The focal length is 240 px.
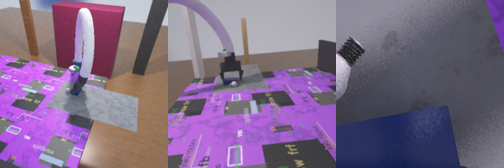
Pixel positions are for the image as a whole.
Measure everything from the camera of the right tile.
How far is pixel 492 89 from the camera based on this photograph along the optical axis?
14.2cm

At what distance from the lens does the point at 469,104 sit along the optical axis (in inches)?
5.47

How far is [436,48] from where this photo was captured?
5.55 inches

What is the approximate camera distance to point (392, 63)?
0.14 meters

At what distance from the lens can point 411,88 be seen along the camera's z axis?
137 mm

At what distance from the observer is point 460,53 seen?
0.14 m

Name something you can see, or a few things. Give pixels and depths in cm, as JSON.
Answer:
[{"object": "block", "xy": [385, 165], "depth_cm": 10.6}]
